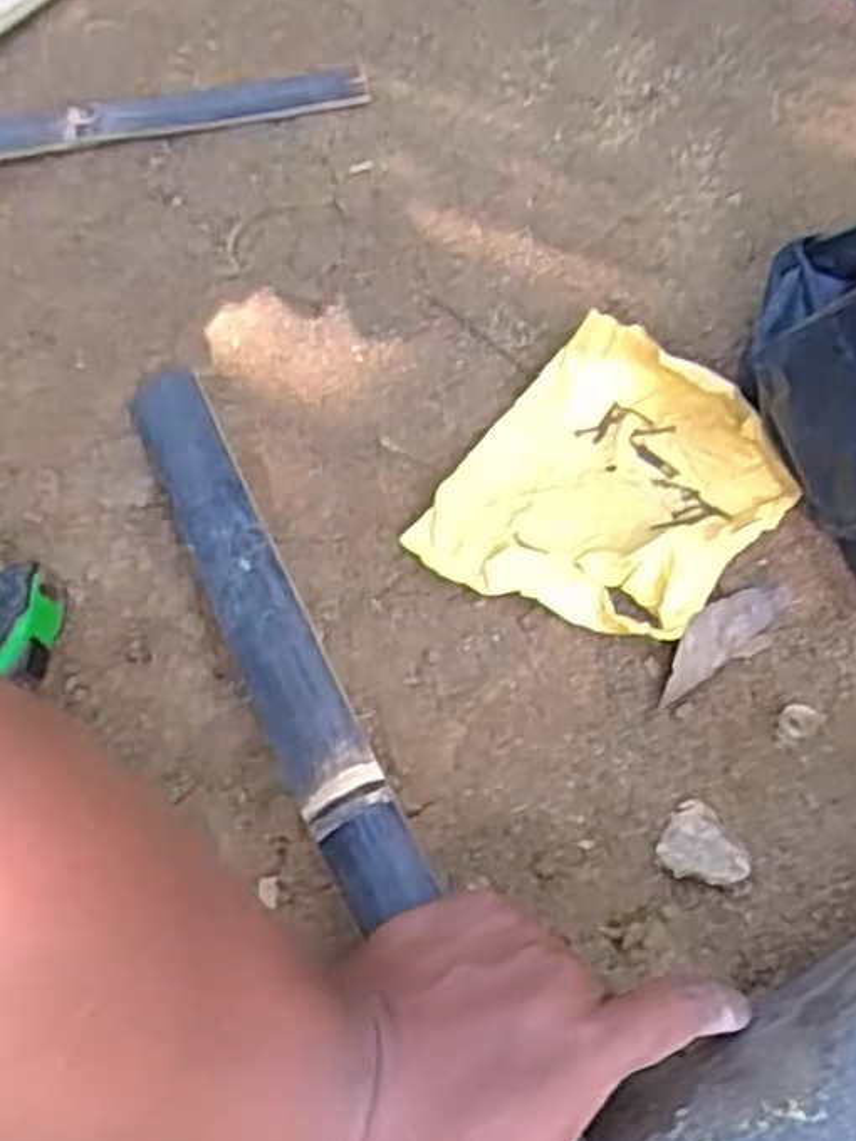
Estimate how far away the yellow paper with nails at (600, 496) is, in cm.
55.1
